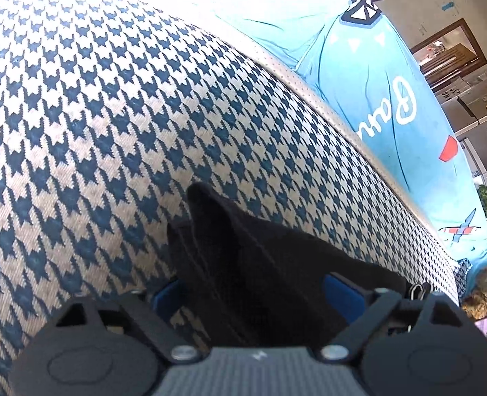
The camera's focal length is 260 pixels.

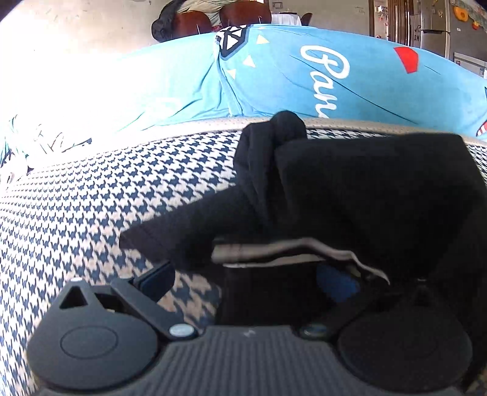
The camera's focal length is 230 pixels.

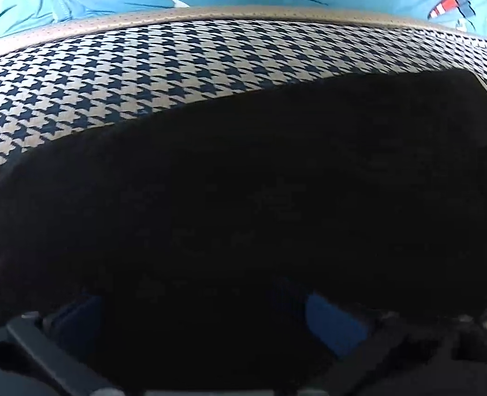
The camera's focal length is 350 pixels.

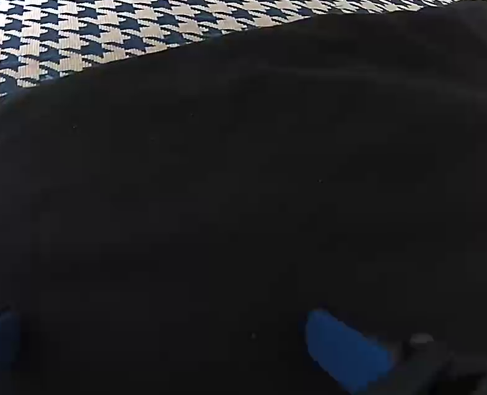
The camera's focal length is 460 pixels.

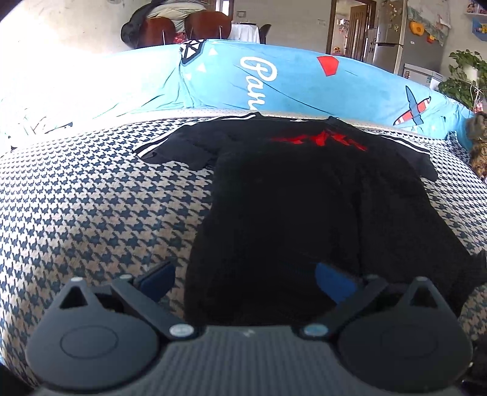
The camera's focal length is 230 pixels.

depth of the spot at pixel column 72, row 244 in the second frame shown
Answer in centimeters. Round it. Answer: 20 centimeters.
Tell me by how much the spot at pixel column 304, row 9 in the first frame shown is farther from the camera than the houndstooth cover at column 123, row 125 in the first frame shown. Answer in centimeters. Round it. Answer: 10 centimeters.
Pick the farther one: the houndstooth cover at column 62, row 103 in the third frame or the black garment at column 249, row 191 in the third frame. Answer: The houndstooth cover.
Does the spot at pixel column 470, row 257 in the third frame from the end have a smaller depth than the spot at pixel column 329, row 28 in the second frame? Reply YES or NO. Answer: YES.
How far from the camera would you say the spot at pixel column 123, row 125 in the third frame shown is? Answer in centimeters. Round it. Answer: 20 centimeters.
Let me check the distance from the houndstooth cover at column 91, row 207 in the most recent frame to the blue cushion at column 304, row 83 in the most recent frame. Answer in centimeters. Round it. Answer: 49 centimeters.
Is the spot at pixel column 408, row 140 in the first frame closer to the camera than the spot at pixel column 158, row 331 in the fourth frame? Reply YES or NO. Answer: NO.
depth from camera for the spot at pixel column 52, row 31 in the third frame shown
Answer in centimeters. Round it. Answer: 31 centimeters.
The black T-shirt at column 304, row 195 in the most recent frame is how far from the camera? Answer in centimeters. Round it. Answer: 25 centimeters.
